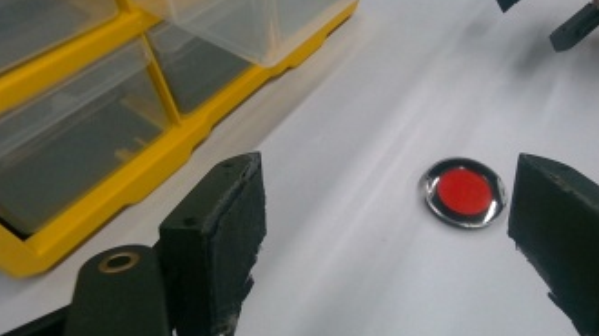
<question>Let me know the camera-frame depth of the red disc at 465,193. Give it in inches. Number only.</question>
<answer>11.6</answer>
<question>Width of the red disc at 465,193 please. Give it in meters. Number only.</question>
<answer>0.040</answer>
